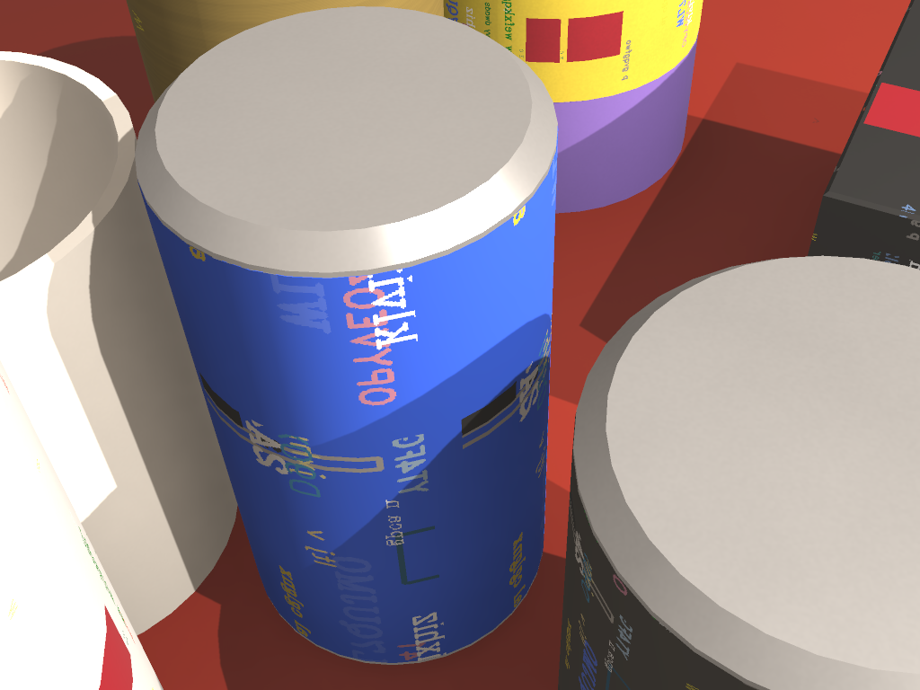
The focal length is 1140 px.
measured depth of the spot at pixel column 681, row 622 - 13.1 cm
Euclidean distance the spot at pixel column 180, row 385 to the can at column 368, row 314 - 8.0 cm
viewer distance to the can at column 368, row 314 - 16.3 cm
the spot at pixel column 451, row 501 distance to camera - 20.2 cm
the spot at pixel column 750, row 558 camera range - 13.3 cm
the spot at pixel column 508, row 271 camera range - 17.2 cm
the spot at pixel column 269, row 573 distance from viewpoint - 23.5 cm
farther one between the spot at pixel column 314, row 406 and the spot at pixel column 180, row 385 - the spot at pixel column 180, row 385
